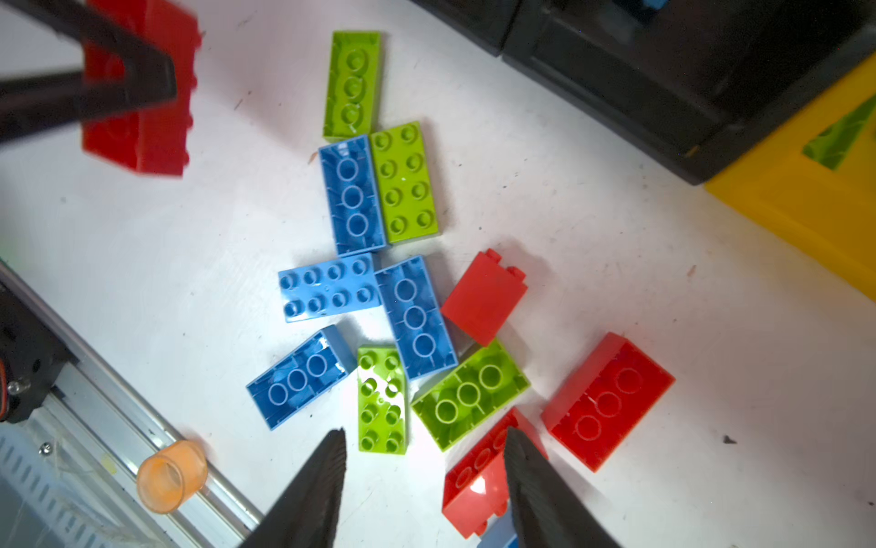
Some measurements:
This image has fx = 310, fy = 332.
If an outpainting tool extended the scene outward past the blue lego @ (320, 362), away from the green brick @ (488, 381), which border would grow, left or right?
Answer:
Left
Should a gripper that must stay clear of the blue lego @ (320, 362) avoid moving left from the green brick @ (488, 381), as seen by the camera?
Answer:
Yes
